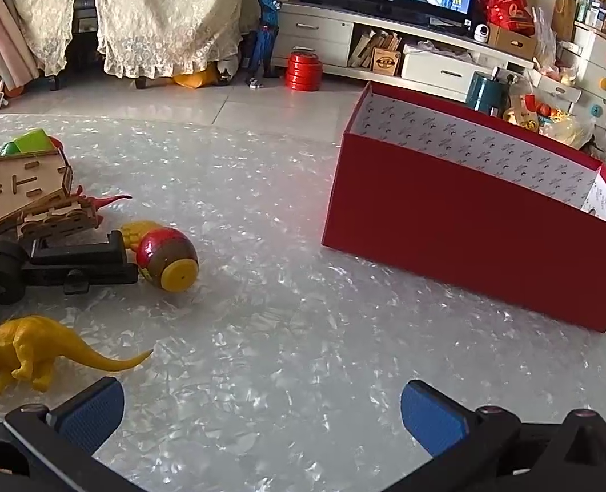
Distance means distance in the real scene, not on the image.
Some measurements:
- Could you work out the distance between pixel (458, 130) and pixel (420, 484)? Tell me briefly.
- My estimate is 0.446 m.
- the depth at pixel (304, 450)? Tell me briefly.
- Roughly 0.225 m from the viewpoint.
- Where in the image can you see the pearly white tabletop? Answer "NOT_FOUND" if you can't see it.
- (265, 309)
